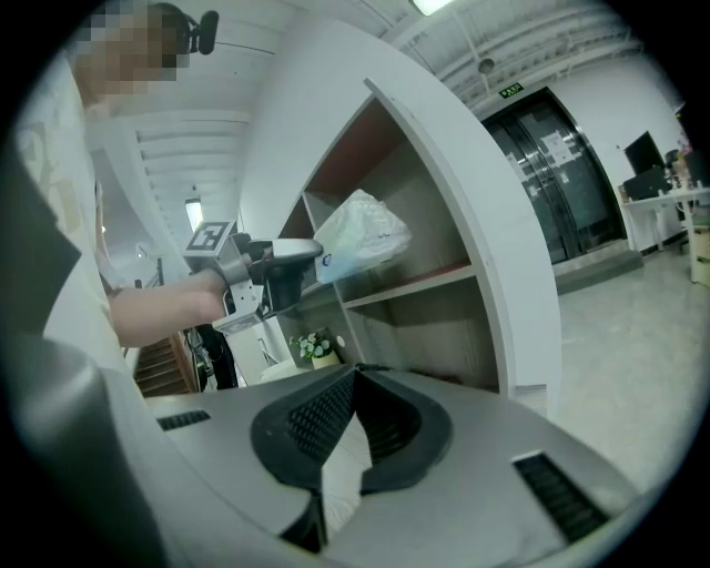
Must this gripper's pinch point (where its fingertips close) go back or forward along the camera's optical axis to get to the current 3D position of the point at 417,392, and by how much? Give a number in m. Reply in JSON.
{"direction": "back", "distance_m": 0.042}

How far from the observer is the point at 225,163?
4.734 ft

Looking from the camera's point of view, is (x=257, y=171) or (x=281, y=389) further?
(x=257, y=171)

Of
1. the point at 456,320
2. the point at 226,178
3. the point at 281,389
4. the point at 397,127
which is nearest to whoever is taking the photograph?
the point at 281,389

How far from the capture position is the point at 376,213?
0.197 metres

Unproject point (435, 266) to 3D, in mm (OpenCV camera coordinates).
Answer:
(160, -27, 316)

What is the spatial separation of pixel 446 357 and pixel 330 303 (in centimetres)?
43.2

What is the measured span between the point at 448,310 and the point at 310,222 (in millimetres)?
464

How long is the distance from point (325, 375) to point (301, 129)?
2.753ft

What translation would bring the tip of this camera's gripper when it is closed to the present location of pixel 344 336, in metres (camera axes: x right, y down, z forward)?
(-0.035, 0.162, 0.513)

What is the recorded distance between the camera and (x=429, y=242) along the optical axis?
31.3 cm

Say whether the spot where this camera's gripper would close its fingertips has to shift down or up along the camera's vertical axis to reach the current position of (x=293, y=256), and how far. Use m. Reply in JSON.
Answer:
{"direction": "up", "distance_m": 0.086}

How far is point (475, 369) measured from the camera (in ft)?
0.958

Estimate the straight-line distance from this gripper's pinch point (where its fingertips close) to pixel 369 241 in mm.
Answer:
138

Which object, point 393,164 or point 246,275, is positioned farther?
point 393,164

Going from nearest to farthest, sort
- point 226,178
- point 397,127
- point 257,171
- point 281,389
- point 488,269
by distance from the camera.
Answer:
point 281,389
point 488,269
point 397,127
point 257,171
point 226,178

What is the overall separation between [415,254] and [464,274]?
18.3cm

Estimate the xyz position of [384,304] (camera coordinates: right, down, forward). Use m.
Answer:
(0.073, 0.061, 0.418)

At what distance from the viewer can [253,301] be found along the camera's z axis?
0.591 feet

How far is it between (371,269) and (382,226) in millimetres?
228

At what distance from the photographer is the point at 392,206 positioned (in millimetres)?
350

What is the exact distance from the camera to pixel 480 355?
281 millimetres

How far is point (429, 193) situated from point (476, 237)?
0.173m

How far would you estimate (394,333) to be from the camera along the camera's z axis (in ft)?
1.362

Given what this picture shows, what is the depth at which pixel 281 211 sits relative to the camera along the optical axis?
82.3cm

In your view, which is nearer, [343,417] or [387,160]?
[343,417]

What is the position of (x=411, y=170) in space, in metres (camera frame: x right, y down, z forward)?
(0.113, -0.224, 0.296)
